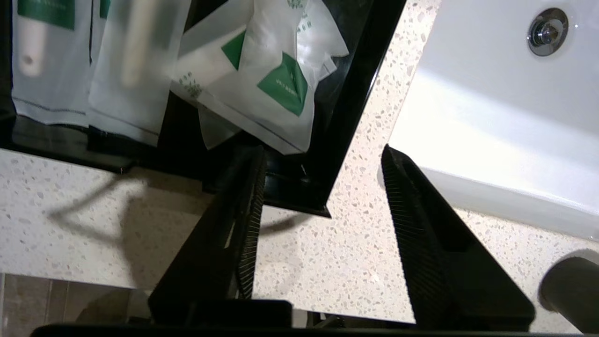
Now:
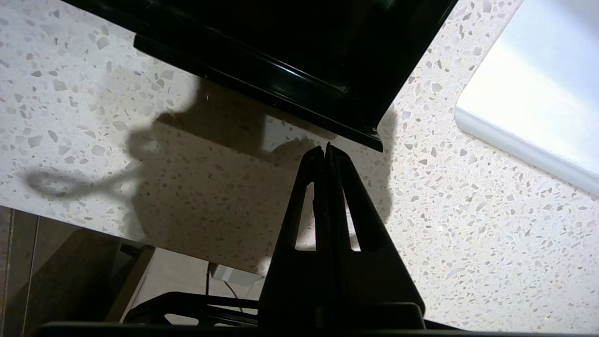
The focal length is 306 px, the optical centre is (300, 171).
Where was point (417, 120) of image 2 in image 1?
[355, 188]
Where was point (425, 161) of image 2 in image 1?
[367, 211]
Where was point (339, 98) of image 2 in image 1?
[305, 187]
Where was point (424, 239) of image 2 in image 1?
[380, 262]
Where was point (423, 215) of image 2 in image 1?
[375, 246]
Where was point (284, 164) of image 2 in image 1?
[279, 228]
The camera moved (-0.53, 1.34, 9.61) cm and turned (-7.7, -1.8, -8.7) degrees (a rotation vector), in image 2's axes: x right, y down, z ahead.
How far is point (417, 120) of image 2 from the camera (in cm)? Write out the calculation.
Same point in image 1: (355, 188)
Lens distortion: small
Corrected for the turn = (355, 188) rotated by (7.7, 1.8, 8.7) degrees = (365, 156)
Shift in x = 365 - 417 = -52 px
Pixels from centre = 365 - 300 = 65 px
Depth = (focal length * move right - pixels from centre * move ahead) / shift = (306 * (-0.53) - 65 * 9.61) / (-52) = (-162.18 - 624.65) / (-52) = -786.83 / (-52) = 15.1 cm
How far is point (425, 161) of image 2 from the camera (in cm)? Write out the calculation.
Same point in image 1: (367, 211)
Lens distortion: small
Corrected for the turn = (367, 211) rotated by (7.7, 1.8, 8.7) degrees = (373, 180)
Shift in x = 373 - 425 = -52 px
Pixels from centre = 373 - 300 = 73 px
Depth = (focal length * move right - pixels from centre * move ahead) / shift = (306 * (-0.53) - 73 * 9.61) / (-52) = (-162.18 - 701.53) / (-52) = -863.71 / (-52) = 16.6 cm
